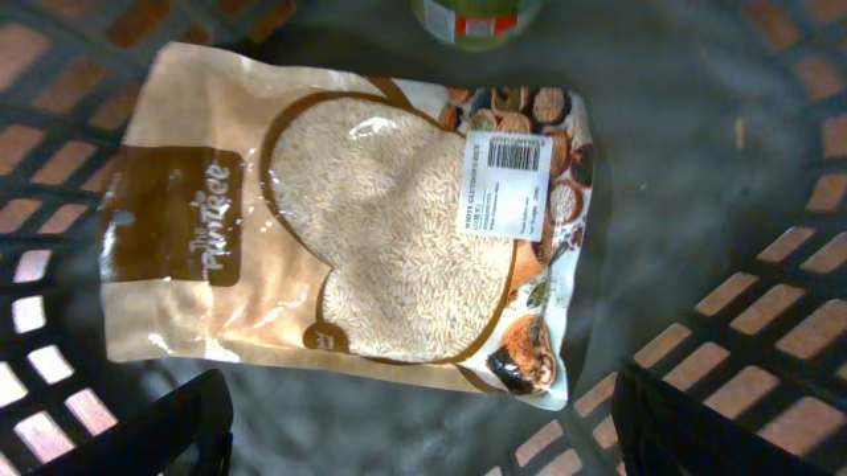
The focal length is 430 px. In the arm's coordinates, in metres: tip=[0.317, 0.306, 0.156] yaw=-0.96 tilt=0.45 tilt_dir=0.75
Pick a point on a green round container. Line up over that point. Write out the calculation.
Green round container: at (474, 25)
Going straight down, the gripper lands at: (438, 308)
Offset right in the picture: about 0.015 m
Offset up in the picture: about 0.128 m
Picture right, in the arm's axes = (cos(yaw), sin(yaw)) = (cos(-0.96), sin(-0.96)) = (0.574, -0.819)
Picture up, in the arm's axes = (-sin(yaw), cos(yaw)) = (0.819, 0.574)
Move = offset right * picture right + offset up * picture up = 0.015 * (0.574, -0.819) + 0.128 * (0.819, 0.574) = (0.113, 0.061) m
Goal = tip + move = (0.317, 0.306) + (0.113, 0.061) = (0.430, 0.367) m
Distance to move = sqrt(0.113^2 + 0.061^2) = 0.128 m
Lined up already (within 0.02 m)? 0.128 >= 0.02, so no
